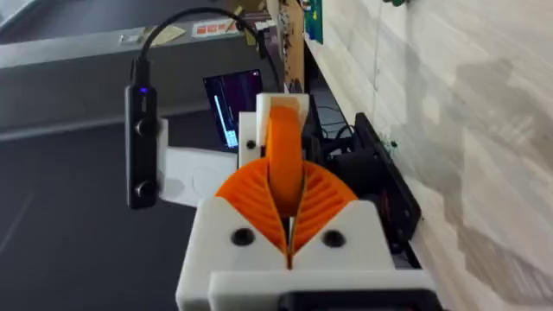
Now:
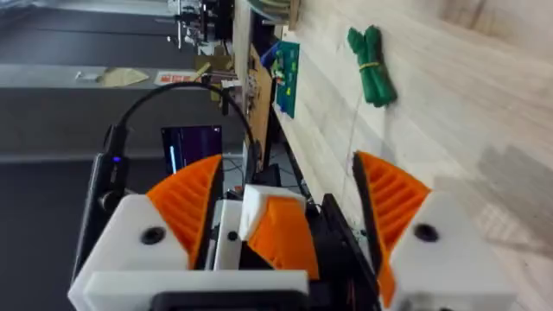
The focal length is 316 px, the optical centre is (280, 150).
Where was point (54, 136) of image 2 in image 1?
[111, 100]
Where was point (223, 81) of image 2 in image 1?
[256, 23]
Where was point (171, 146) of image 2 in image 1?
[215, 95]
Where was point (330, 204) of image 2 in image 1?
[362, 122]
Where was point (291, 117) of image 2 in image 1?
[320, 43]
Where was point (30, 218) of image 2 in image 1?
[107, 175]
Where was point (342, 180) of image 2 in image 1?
[371, 95]
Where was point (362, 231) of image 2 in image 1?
[392, 143]
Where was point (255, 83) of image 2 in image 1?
[287, 19]
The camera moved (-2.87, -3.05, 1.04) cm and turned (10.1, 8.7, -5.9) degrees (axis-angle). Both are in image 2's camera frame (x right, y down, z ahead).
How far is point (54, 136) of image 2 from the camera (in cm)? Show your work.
In image 1: (111, 100)
Lens distortion: small
Without the rotation = (111, 100) rotated by (-10.1, -8.7, 5.9) degrees = (51, 133)
Shift in x = 51 - 54 = -3 px, too small to triangulate
Depth by eye ≈ 312.2 cm
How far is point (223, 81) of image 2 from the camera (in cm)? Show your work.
In image 1: (256, 23)
Lens distortion: small
Without the rotation = (256, 23) rotated by (-10.1, -8.7, 5.9) degrees = (219, 78)
Shift in x = 219 - 223 = -4 px, too small to triangulate
Depth by eye ≈ 312.9 cm
